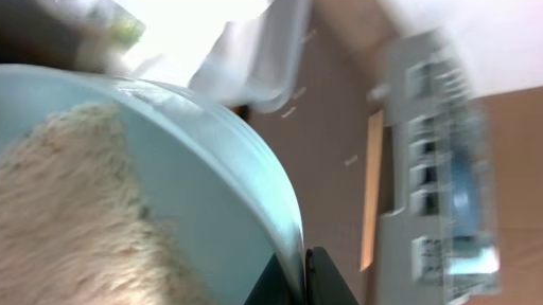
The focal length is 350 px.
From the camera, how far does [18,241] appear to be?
0.402 feet

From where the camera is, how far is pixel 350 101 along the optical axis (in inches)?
19.33

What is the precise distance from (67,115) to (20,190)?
0.030 meters

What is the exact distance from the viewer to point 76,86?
0.107 meters

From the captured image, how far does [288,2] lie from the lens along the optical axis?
24.1 cm

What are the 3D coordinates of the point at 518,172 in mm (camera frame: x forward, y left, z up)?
(932, -711, -57)

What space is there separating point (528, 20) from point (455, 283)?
1.952ft

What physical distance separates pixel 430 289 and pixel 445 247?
0.207 feet

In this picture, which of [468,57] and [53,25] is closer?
[53,25]

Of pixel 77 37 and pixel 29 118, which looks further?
pixel 77 37

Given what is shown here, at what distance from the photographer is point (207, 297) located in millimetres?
130

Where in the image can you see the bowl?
(223, 194)

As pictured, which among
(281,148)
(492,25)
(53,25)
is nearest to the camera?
(53,25)

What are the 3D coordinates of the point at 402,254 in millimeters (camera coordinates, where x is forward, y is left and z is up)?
(500, -195, -152)

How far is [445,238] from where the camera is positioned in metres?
0.475

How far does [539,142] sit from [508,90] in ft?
0.591

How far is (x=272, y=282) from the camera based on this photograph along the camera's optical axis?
0.236 feet

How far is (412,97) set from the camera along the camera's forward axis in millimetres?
551
